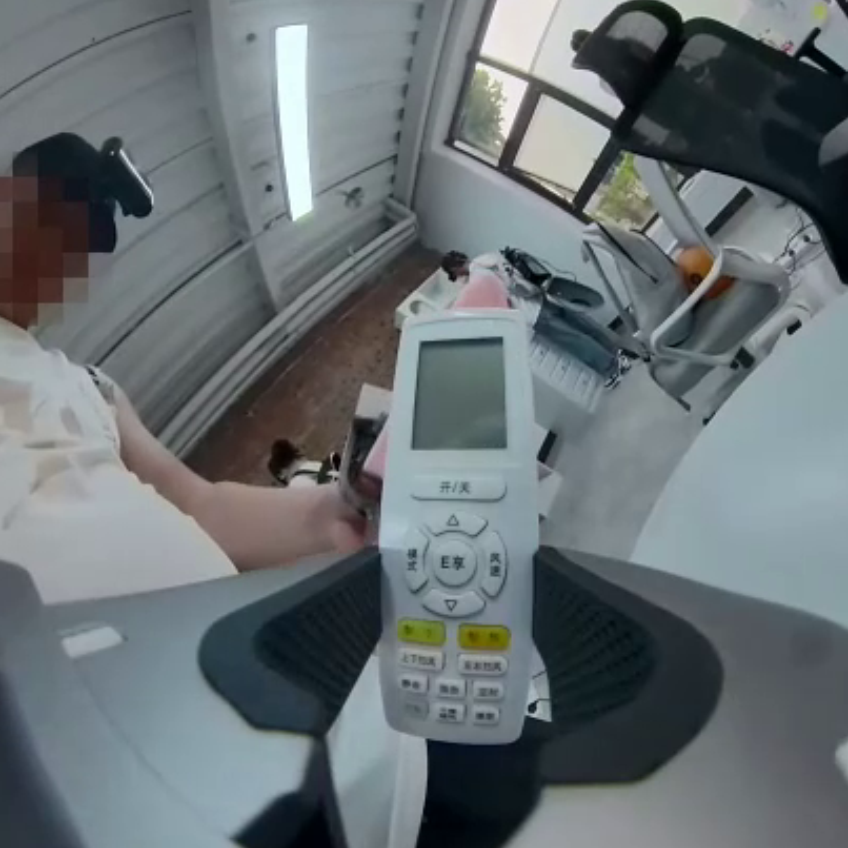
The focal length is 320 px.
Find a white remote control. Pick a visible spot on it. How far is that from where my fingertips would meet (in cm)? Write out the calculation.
Where the fingertips would meet: pixel (442, 546), depth ≈ 10.7 cm
White remote control: pixel (457, 497), depth ≈ 9.6 cm
Forward = object depth - fingertip depth = 9.6 - 10.7 = -1.1 cm
Right of the fingertips ≈ 0.5 cm
Down from the fingertips ≈ -2.2 cm
Total distance = sqrt(forward^2 + right^2 + down^2) = sqrt((-1.1)^2 + 0.5^2 + (-2.2)^2) = 2.5 cm
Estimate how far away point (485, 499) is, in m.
0.095
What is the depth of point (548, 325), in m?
2.365
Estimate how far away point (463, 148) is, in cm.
256.1
